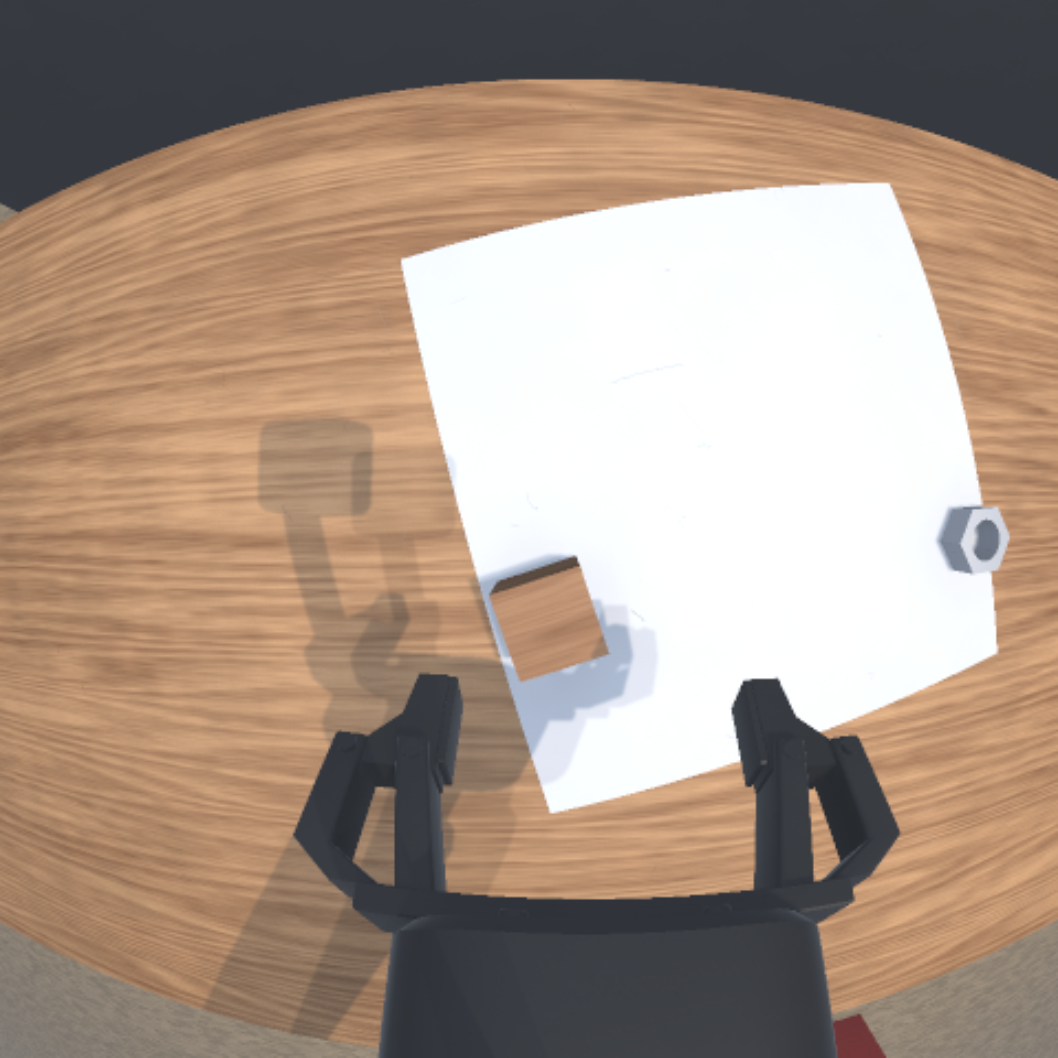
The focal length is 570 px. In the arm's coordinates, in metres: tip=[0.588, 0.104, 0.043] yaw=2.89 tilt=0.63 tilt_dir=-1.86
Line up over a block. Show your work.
Block: pixel (547, 620)
Where the gripper would land if lowered straight down: (583, 628)
Gap right in the image ≈ -0.013 m
Gap up in the image ≈ 0.003 m
Image right, in the arm's axes = (cos(yaw), sin(yaw)) = (cos(2.89), sin(2.89)) = (-0.969, 0.249)
Image up, in the arm's axes = (-sin(yaw), cos(yaw)) = (-0.249, -0.969)
Move = gap right * image right + gap up * image up = -0.013 * (-0.969, 0.249) + 0.003 * (-0.249, -0.969) = (0.012, -0.006) m
Goal = tip + move = (0.588, 0.104) + (0.012, -0.006) = (0.600, 0.098) m
Length of the move = sqrt(0.012^2 + (-0.006)^2) = 0.013 m
Lined up before moving (within 0.02 m)? 0.013 < 0.02, so yes
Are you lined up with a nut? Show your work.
Nut: pixel (988, 538)
Where the gripper would land if lowered straight down: (583, 628)
Gap right in the image ≈ 0.212 m
Gap up in the image ≈ 0.035 m
Image right, in the arm's axes = (cos(yaw), sin(yaw)) = (cos(2.89), sin(2.89)) = (-0.969, 0.249)
Image up, in the arm's axes = (-sin(yaw), cos(yaw)) = (-0.249, -0.969)
Move = gap right * image right + gap up * image up = 0.212 * (-0.969, 0.249) + 0.035 * (-0.249, -0.969) = (-0.214, 0.019) m
Goal = tip + move = (0.588, 0.104) + (-0.214, 0.019) = (0.374, 0.123) m
Length of the move = sqrt((-0.214)^2 + 0.019^2) = 0.215 m
Lined up (within 0.02 m)? 0.215 >= 0.02, so no
